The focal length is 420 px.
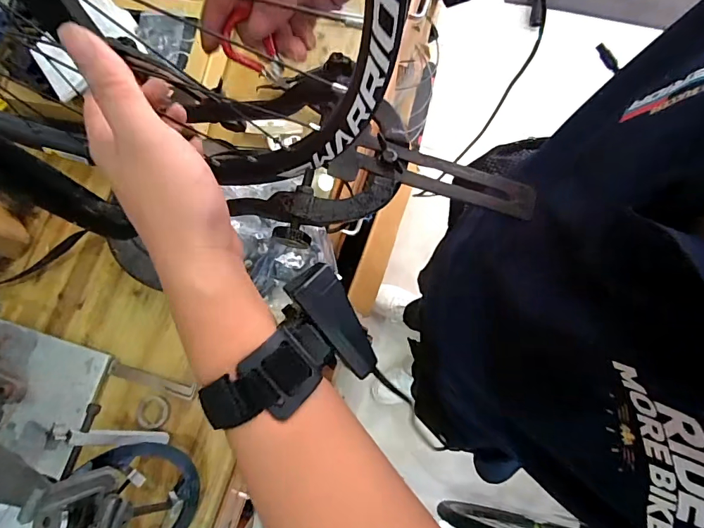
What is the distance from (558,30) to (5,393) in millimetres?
2116

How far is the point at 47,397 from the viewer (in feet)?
2.082

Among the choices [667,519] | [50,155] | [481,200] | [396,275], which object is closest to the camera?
[667,519]

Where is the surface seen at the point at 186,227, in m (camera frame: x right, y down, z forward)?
(-0.079, -0.017, 0.202)

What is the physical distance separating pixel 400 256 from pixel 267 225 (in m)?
0.847

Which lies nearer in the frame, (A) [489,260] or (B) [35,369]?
(A) [489,260]

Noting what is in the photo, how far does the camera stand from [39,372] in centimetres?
64.5

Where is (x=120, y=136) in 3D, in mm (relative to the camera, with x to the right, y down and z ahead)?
(-107, -59, 196)

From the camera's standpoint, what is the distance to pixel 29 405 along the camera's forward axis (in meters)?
0.634

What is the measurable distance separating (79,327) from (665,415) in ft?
2.427

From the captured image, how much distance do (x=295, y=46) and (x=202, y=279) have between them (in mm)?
171

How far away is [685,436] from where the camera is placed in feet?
0.572

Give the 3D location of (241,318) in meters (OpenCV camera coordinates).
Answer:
(-0.056, 0.028, 0.214)

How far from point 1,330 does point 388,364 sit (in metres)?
0.976

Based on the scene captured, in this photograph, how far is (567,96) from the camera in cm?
184.7

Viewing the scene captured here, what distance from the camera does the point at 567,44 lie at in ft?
5.823

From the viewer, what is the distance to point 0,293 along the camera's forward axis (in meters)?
0.674

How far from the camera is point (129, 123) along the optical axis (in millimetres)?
196

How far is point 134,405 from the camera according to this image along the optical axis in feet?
2.046

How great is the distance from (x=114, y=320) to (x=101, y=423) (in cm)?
15.0

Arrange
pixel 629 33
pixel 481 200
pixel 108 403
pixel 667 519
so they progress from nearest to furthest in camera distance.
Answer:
pixel 667 519, pixel 481 200, pixel 108 403, pixel 629 33

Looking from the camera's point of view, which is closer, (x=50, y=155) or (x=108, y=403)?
(x=50, y=155)

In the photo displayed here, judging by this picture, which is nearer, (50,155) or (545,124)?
(50,155)
